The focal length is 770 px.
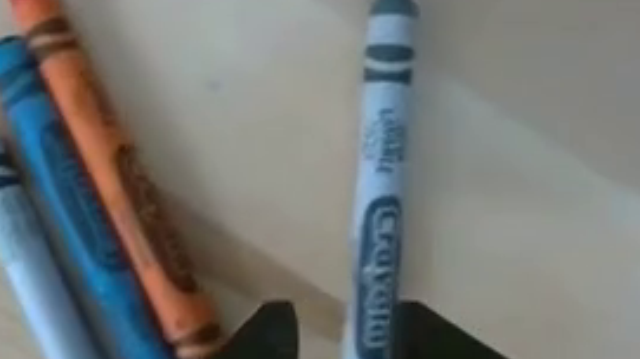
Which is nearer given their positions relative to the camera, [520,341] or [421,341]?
[421,341]

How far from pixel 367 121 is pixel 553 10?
39 mm

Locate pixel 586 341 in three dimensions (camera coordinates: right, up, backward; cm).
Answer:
(4.6, -2.8, -13.4)

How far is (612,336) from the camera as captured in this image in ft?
0.440

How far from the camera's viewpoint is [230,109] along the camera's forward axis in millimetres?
140

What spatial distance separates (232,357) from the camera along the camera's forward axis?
0.270 feet

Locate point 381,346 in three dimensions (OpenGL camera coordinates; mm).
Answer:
(10, -29, -131)

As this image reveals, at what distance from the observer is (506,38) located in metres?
0.139

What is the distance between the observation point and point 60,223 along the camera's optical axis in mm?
133

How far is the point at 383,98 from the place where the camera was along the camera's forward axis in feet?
0.435

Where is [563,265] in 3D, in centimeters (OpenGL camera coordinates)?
(4.2, -1.5, -13.5)

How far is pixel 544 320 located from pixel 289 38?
6.7 centimetres

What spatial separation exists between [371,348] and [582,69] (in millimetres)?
61

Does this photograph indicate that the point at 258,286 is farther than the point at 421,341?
Yes

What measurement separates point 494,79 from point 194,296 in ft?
0.215

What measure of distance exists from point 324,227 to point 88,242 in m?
0.042

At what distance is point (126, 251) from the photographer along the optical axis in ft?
0.435

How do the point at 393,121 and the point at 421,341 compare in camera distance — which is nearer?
the point at 421,341

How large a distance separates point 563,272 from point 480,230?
0.016 m

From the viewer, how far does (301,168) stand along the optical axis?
138mm

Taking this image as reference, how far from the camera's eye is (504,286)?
0.135 meters
